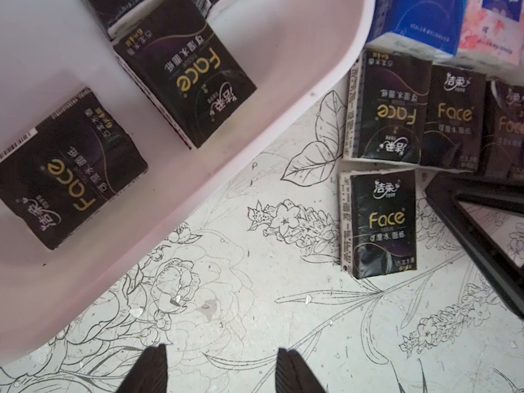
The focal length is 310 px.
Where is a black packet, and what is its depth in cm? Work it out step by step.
Location: (74, 162)
Opposite edges: (14, 212), (117, 124)
Size in pixels = sqrt((117 - 14)^2 + (212 - 124)^2) = 135 px
Actual size ≈ 6.1 cm
Distance from the camera = focal length * actual size / size in pixels = 310 * 6.1 / 135 = 14.0 cm
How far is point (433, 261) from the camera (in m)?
0.23
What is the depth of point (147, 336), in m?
0.19
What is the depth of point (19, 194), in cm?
14.3
